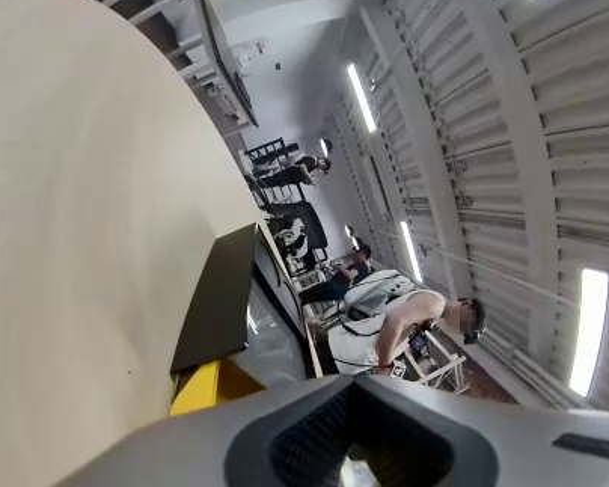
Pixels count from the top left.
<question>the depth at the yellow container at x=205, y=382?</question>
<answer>Approximately 0.15 metres</answer>
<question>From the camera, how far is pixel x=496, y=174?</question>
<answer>Approximately 1.82 metres</answer>
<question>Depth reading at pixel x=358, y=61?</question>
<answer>Approximately 3.55 metres</answer>
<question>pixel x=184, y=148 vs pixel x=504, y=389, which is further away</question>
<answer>Pixel x=504, y=389</answer>
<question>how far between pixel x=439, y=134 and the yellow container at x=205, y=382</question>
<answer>Approximately 3.39 metres</answer>
